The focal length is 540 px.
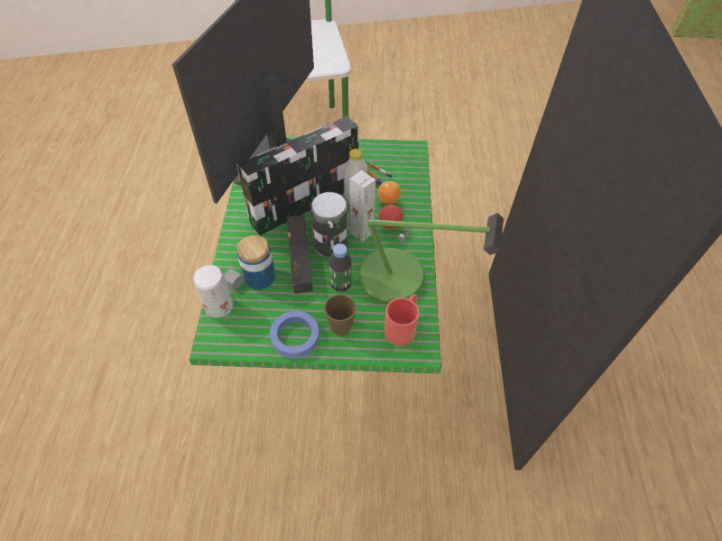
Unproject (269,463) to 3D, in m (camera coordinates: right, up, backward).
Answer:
(-0.289, -0.612, -1.702)

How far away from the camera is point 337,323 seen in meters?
1.151

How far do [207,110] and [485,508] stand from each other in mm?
1363

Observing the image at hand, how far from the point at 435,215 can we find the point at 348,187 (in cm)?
100.0

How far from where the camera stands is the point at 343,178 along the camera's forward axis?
1430 millimetres

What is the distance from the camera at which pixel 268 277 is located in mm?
1257

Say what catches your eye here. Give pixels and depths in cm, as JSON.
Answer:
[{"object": "can", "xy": [213, 290], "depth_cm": 114.8}, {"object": "box", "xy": [361, 204], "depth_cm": 127.0}, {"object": "jar", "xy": [256, 261], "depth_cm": 120.0}, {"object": "block", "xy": [233, 279], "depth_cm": 126.1}]

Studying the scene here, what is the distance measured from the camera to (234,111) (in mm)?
1222

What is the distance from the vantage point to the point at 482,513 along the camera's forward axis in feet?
5.322

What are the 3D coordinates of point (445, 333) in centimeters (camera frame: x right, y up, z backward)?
(31.2, -23.2, -199.0)

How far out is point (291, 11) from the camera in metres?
1.354

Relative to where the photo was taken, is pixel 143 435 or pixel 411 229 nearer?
pixel 411 229

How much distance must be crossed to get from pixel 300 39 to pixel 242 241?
61.1cm

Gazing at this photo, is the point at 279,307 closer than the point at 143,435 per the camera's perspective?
Yes

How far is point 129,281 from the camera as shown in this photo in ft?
6.931

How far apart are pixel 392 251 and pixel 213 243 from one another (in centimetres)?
113.1

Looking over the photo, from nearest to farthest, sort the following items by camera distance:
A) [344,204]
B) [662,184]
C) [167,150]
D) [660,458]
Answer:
[662,184], [344,204], [660,458], [167,150]

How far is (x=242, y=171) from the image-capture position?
4.026 ft
